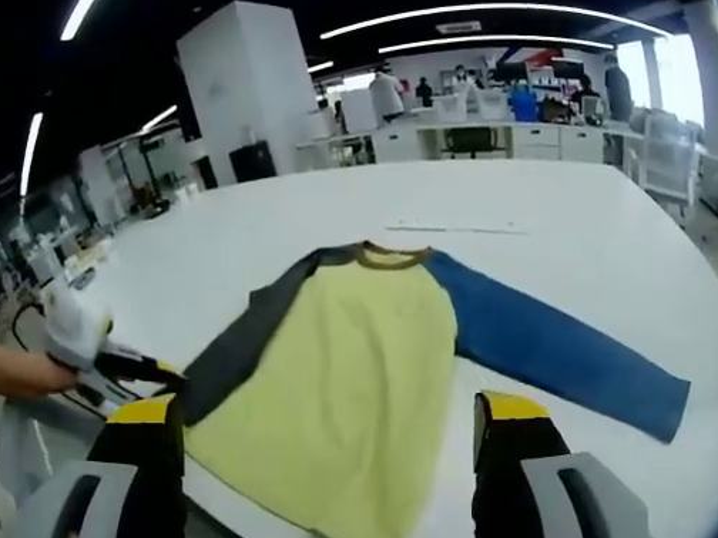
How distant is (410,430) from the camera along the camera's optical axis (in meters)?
0.232

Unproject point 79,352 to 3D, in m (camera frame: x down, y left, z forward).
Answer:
(0.079, 0.255, 0.180)

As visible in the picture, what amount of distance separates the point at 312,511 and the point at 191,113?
12.790 feet

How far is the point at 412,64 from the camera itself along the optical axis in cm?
574.1

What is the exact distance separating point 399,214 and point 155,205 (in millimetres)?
1505

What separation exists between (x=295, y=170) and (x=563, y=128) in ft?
8.456

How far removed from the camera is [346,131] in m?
2.535

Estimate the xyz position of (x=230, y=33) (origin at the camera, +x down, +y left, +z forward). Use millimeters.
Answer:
(-2441, 1242, 2178)

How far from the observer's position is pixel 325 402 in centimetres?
28.7

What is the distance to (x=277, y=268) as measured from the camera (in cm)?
56.5

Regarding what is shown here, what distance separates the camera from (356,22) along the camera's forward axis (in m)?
3.782

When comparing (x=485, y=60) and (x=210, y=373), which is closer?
(x=210, y=373)

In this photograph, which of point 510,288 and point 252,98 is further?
point 252,98

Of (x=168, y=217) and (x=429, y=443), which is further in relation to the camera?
(x=168, y=217)

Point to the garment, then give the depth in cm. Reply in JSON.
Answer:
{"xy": [368, 380], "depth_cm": 30.2}

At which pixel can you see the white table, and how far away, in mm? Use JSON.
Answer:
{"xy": [560, 232], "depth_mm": 477}

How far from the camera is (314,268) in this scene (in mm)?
517

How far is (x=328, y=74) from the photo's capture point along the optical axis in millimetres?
5794

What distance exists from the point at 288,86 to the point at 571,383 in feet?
11.325
